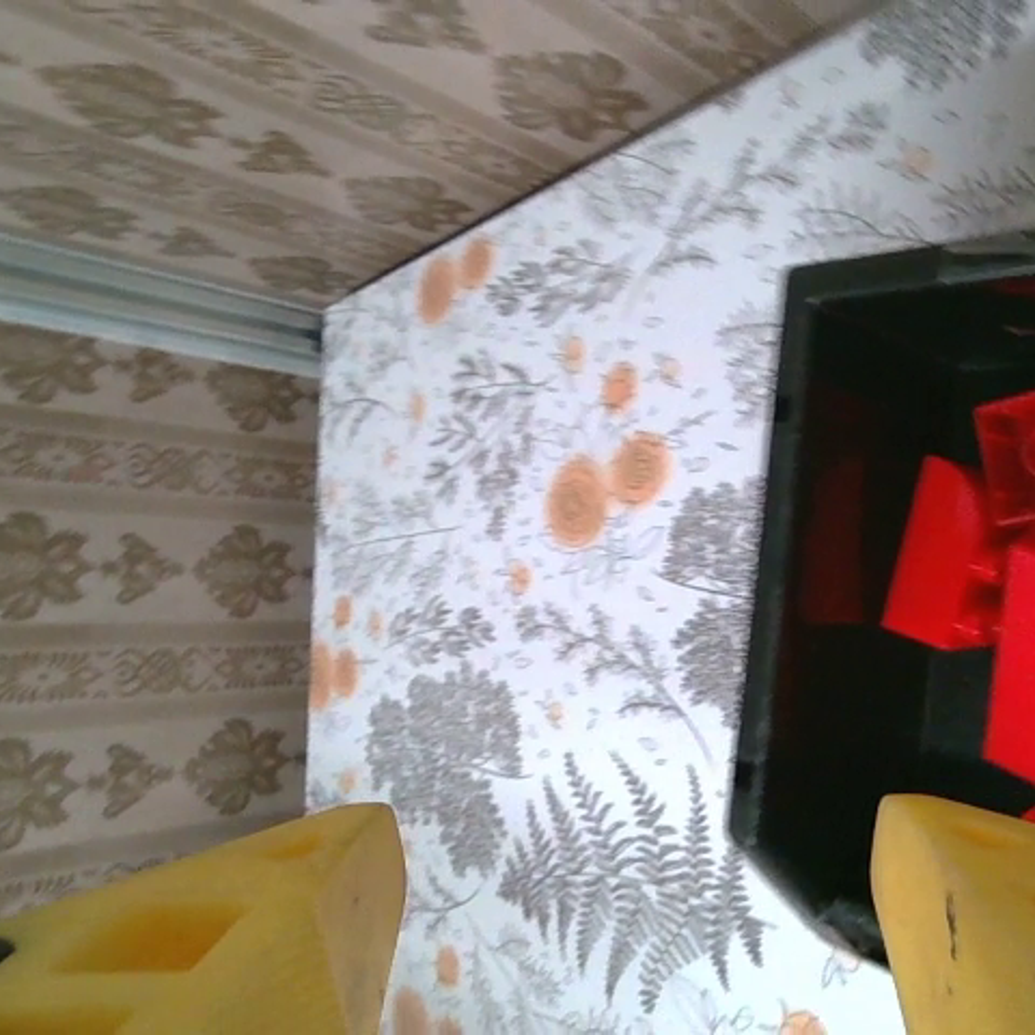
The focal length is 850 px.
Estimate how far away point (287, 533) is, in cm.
64.8
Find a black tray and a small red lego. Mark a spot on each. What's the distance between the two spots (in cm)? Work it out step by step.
Black tray: at (859, 712), depth ≈ 22.5 cm
Small red lego: at (949, 570), depth ≈ 21.5 cm
Difference across the image ≈ 4.4 cm
Depth difference = 22.5 - 21.5 = 1.0 cm
Total distance = √(difference across the image² + depth difference²) = √(4.4² + 1.0²) = 4.5 cm
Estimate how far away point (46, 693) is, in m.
0.534
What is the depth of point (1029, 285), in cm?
17.0
